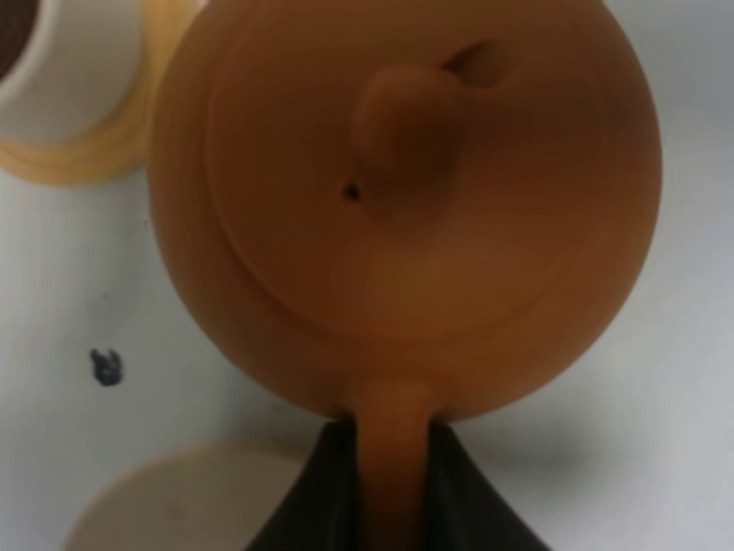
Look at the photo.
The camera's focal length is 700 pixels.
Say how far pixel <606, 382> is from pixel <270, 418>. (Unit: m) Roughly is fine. 0.08 meters
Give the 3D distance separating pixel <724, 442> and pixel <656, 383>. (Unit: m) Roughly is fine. 0.02 meters
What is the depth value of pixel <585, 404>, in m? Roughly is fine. 0.16 meters
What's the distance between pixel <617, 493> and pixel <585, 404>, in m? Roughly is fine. 0.02 meters
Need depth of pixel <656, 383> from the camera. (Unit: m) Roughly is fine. 0.16 meters
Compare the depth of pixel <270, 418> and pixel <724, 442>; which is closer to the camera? Pixel <724, 442>
